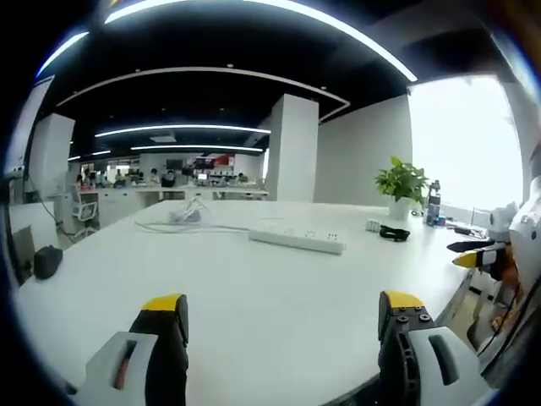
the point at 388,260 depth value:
29.2 centimetres
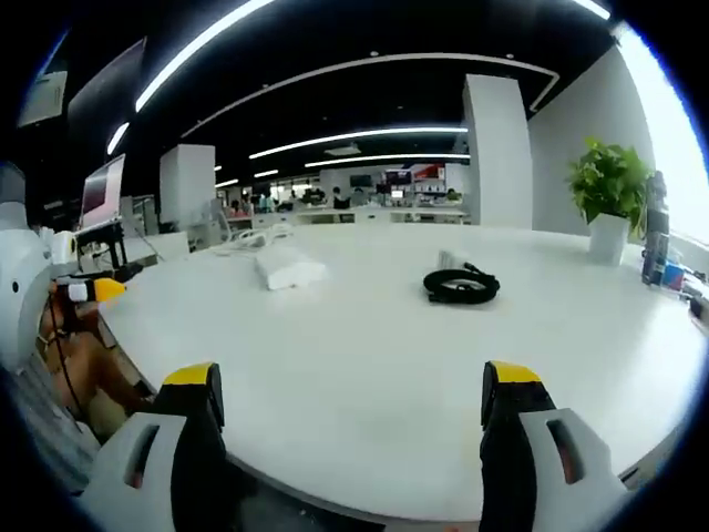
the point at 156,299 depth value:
30.6 centimetres
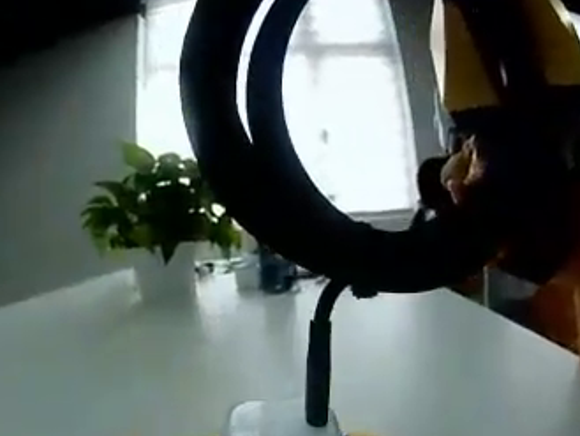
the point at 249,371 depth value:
36.1 centimetres
